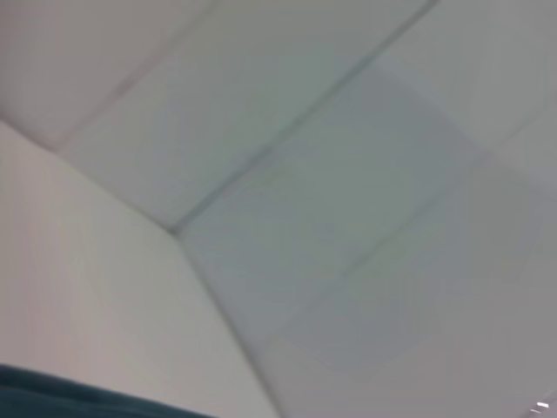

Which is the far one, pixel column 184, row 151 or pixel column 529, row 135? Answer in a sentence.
Of pixel column 184, row 151 and pixel column 529, row 135, the one farther from the camera is pixel column 184, row 151.
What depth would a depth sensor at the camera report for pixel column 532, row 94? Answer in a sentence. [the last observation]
Along the camera's viewing axis, pixel column 532, row 94 is 39.4 inches out.
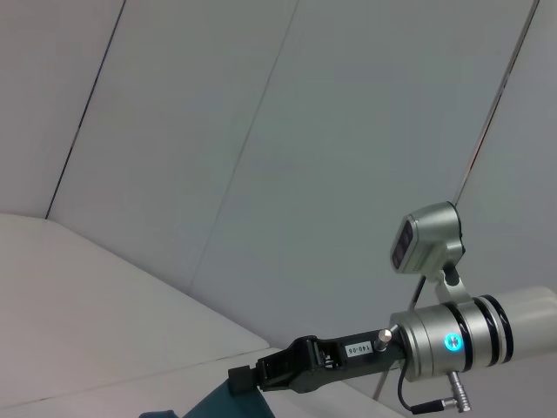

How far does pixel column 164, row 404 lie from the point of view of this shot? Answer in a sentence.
From where the picture was taken, pixel column 164, row 404 is about 21.3 inches away.
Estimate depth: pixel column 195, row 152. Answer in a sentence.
The z-distance from the camera to pixel column 195, row 152 is 39.7 inches.
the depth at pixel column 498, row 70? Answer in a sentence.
From where the picture was taken, pixel column 498, row 70 is about 30.8 inches away.
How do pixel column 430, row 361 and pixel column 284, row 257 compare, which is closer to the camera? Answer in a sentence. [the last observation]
Of pixel column 430, row 361 and pixel column 284, row 257, nearest the camera position is pixel column 430, row 361.
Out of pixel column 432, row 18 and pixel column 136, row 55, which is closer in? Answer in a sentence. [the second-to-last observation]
Weighing pixel column 432, row 18 against pixel column 136, row 55 for camera distance, the nearer is pixel column 136, row 55.
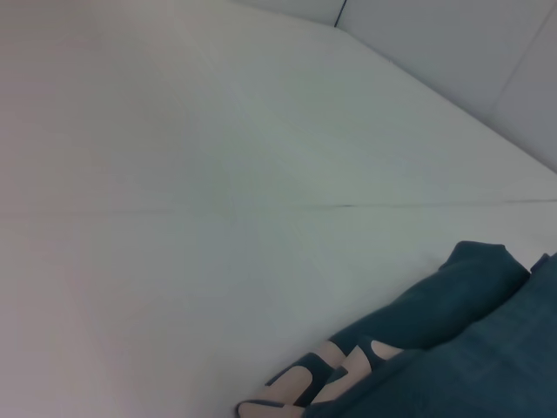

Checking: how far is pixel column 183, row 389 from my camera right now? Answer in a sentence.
From the look of it, pixel column 183, row 389 is 9.1 inches from the camera.
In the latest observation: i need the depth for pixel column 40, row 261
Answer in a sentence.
Pixel column 40, row 261 sits 10.3 inches from the camera.
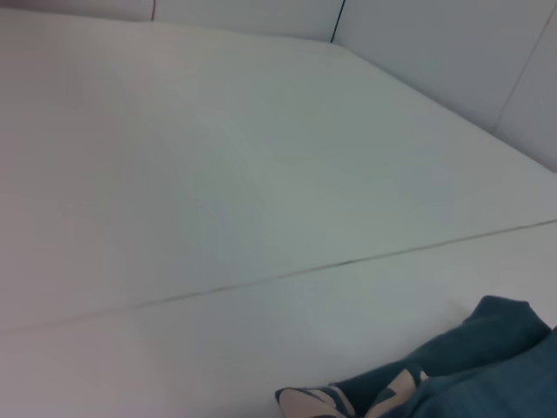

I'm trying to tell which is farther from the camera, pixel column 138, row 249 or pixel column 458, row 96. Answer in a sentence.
Of pixel column 138, row 249 and pixel column 458, row 96, the one with the larger depth is pixel column 458, row 96.
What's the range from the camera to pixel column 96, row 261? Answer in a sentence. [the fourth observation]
The distance between the camera and pixel column 96, row 261 comes out to 13.2 inches.
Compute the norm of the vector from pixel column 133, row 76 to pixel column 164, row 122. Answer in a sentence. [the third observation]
The straight-line distance between pixel column 133, row 76 and pixel column 164, row 122 is 3.5 inches.
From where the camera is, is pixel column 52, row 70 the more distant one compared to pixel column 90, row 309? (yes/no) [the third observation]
yes
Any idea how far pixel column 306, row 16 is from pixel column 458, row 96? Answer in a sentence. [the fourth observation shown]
Measured point to point, pixel column 306, row 16 and pixel column 458, row 96 are 12.5 inches apart.
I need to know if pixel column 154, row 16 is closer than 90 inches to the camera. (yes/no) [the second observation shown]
yes
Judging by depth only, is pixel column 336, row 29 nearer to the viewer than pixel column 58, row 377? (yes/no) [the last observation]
no
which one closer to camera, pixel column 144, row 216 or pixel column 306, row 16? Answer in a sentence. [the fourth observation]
Between pixel column 144, row 216 and pixel column 306, row 16, the one that comes first in depth is pixel column 144, row 216.
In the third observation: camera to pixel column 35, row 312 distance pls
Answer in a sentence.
Relative to the camera, pixel column 35, row 312 sits at a depth of 9.3 inches.
